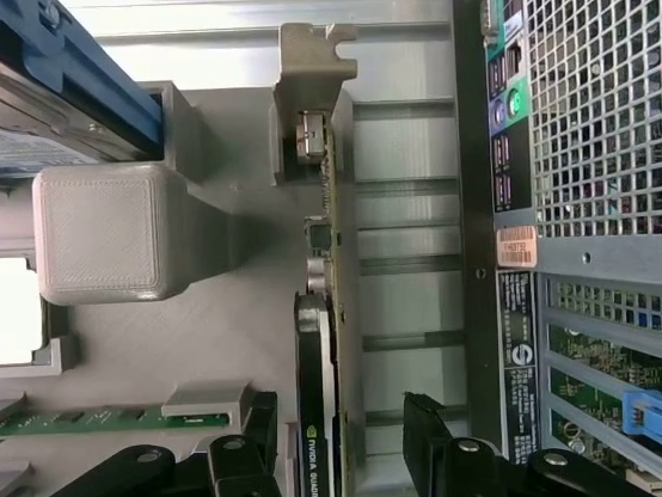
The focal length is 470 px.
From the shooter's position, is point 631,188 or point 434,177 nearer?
point 631,188

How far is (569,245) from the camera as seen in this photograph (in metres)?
0.17

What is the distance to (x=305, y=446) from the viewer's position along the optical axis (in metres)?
0.16

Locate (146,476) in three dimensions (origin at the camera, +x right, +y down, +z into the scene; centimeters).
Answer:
(-3.5, 4.3, 8.7)

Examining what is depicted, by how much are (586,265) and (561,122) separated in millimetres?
52

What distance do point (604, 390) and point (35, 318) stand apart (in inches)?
9.64

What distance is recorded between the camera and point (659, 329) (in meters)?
0.13

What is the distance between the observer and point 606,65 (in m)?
0.14

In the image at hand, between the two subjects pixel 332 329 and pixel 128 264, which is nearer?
pixel 128 264

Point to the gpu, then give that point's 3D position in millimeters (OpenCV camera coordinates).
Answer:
[319, 362], at (-4, 39, 160)

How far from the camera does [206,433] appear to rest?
210 mm

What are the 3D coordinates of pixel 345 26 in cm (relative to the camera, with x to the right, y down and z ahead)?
(0.4, -5.4, 11.5)

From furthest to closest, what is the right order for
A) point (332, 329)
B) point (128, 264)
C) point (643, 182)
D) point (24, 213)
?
point (24, 213) → point (332, 329) → point (643, 182) → point (128, 264)

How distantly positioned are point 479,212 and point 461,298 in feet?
0.15

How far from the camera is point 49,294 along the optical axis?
0.09m

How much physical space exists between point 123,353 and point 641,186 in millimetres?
225

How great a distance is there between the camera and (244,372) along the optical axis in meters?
0.24

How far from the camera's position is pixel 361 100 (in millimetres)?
243
